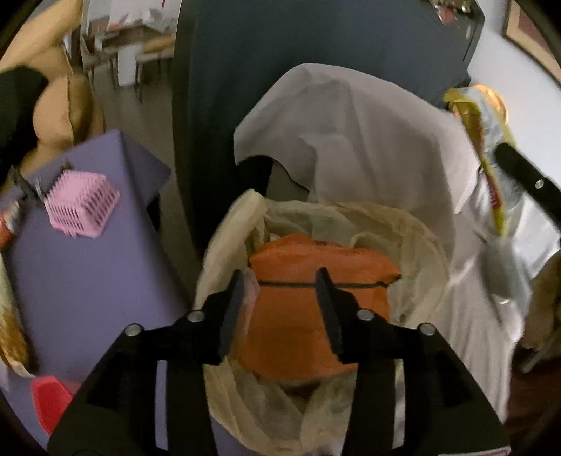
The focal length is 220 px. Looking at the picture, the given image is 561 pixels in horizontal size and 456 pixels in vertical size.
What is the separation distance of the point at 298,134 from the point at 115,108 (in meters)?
2.104

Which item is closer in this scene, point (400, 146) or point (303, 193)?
point (400, 146)

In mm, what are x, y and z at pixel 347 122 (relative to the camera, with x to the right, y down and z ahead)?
(80, -117, 219)

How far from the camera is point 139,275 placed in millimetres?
139

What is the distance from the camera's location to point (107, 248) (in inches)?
5.65

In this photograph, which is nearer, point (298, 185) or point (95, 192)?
point (95, 192)

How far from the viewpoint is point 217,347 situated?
0.207 feet

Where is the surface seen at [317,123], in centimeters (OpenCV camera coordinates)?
(5.3, -13.7, 26.8)

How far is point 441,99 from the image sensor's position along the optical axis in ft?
1.664

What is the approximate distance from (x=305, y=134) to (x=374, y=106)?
0.126 meters

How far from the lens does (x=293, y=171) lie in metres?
0.359

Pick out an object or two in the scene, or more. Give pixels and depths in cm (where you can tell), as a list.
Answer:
- pink basket (82,205)
- orange bag (312,302)
- lined bin (426,242): 18.7 cm
- white cloth (354,137): 21.6 cm
- purple table (88,277)

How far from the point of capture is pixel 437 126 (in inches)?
6.84

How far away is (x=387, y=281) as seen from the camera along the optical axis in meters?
0.177

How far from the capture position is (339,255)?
178mm

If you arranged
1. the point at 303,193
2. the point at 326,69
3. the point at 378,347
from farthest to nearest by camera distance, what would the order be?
the point at 303,193 > the point at 326,69 > the point at 378,347

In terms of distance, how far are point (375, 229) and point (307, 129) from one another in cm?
17.3

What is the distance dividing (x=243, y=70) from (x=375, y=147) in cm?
22.0
